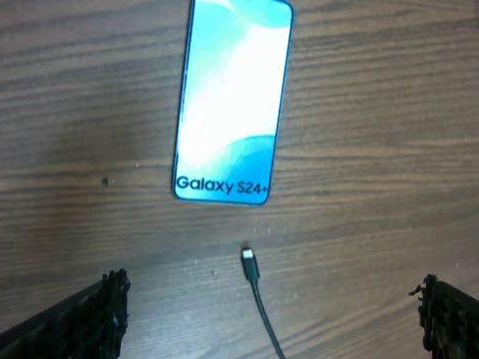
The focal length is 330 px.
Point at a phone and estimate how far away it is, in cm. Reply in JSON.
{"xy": [240, 29], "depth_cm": 23.4}
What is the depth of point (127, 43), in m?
0.22
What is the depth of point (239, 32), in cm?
23.4
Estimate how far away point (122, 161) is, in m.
0.23
